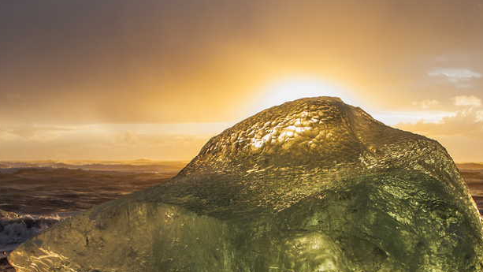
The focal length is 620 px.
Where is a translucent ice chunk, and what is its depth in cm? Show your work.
Position in the image: (282, 239)
Edges: (10, 258), (481, 228)
Size in the image = sqrt((481 - 10)^2 + (258 - 228)^2) = 472 px
True size: about 106.2 cm
Distance = focal length * true size / size in the image = 620 * 106.2 / 472 = 139.5 cm
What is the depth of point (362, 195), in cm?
132.9
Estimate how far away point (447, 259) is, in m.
1.30
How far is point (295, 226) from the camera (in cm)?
131.3
